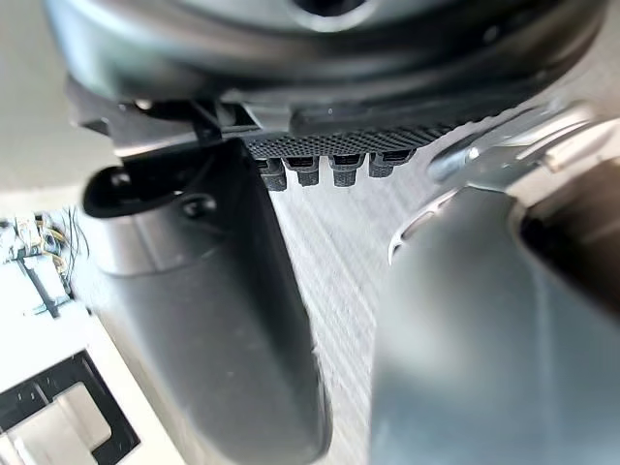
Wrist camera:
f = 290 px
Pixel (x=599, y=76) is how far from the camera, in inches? 19.5in
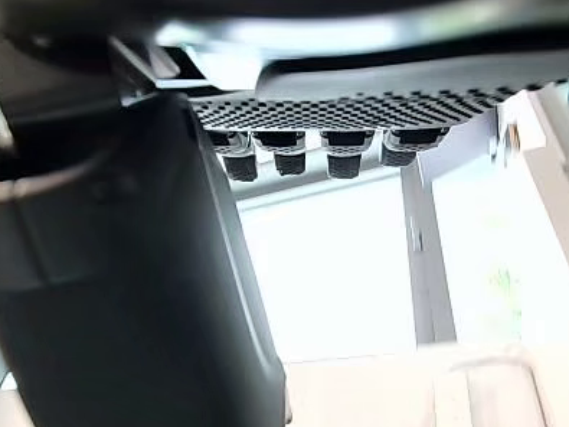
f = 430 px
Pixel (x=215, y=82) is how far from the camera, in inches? 2.7in
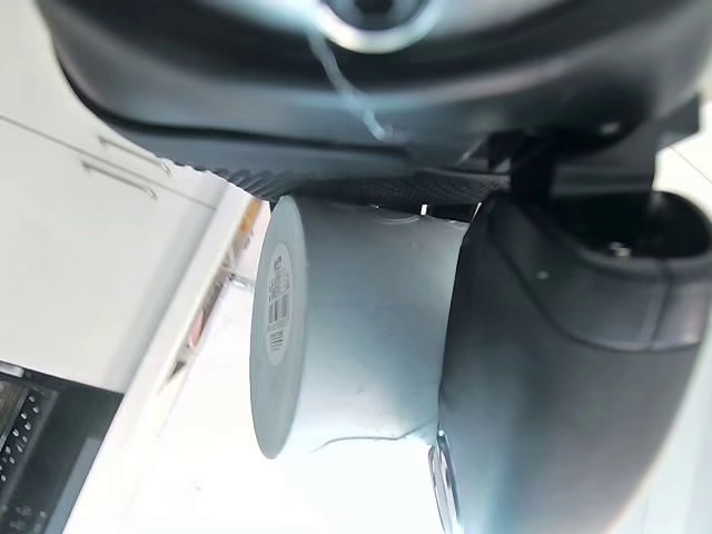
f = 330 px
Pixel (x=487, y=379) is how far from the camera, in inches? 2.4in
